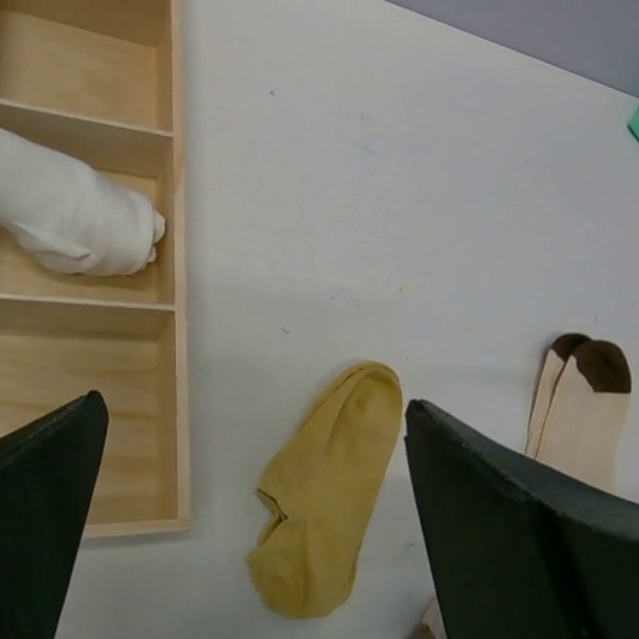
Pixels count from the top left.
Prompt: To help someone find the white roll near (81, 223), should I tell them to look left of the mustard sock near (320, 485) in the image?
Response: Yes.

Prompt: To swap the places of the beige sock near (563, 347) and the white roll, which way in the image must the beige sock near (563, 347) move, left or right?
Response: Left.

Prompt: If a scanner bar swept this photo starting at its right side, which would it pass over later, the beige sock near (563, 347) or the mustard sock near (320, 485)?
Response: The mustard sock.

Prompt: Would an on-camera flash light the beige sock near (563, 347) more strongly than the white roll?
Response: No.

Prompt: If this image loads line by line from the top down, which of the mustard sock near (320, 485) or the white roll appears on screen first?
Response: The white roll.

